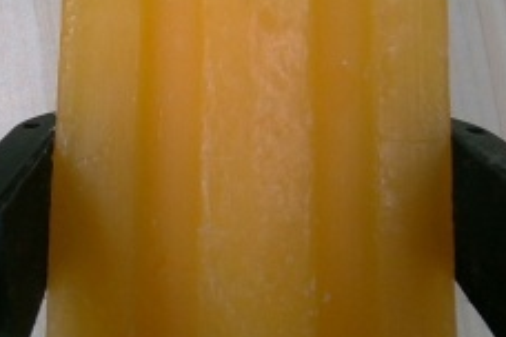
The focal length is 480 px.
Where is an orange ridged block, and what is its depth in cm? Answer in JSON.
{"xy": [251, 209], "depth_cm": 7.6}
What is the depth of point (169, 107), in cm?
7.9
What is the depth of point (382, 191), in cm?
7.7
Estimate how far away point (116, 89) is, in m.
0.08
